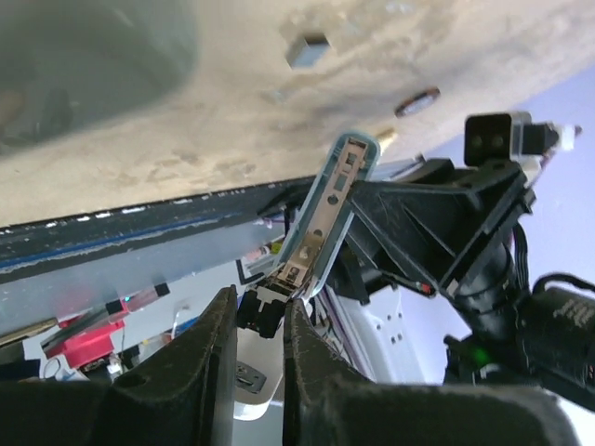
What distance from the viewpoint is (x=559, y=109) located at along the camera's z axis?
619mm

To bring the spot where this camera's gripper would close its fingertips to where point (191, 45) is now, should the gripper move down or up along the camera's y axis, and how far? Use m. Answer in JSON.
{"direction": "up", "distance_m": 0.086}

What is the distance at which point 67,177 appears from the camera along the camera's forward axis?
0.630 ft

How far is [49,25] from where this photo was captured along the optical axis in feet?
0.329

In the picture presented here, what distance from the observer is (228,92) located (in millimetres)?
178

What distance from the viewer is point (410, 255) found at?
0.244m

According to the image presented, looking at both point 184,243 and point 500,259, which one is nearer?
point 500,259

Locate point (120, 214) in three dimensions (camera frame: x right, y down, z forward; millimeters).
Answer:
(-126, -6, 278)

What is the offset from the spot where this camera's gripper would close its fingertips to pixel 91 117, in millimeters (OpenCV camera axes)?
(-65, -66, 3)

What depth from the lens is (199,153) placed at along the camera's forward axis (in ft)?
0.779

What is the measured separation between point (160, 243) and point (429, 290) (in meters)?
0.289

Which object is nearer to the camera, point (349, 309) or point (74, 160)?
point (74, 160)

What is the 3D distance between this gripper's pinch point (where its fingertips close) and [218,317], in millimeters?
43

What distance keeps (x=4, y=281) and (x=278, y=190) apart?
10.39 inches

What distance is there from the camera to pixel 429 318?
795 mm

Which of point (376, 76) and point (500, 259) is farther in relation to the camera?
point (500, 259)

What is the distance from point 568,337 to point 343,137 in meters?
0.192

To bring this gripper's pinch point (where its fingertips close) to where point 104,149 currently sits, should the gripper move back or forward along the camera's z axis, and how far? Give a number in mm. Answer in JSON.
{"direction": "forward", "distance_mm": 32}

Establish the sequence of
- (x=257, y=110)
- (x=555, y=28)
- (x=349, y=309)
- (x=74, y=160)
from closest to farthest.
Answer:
(x=74, y=160), (x=257, y=110), (x=555, y=28), (x=349, y=309)

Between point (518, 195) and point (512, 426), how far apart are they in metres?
0.264

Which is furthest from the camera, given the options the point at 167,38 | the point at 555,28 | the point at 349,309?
the point at 349,309

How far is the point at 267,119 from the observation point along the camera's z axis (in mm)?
230

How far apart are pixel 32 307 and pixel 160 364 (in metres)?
0.475

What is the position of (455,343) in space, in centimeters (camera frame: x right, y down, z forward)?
(13.7, 10.5, 35.1)

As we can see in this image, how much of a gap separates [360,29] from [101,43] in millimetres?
108

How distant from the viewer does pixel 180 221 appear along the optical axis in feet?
1.244

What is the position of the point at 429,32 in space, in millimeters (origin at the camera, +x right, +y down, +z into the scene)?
(68, -99, 209)
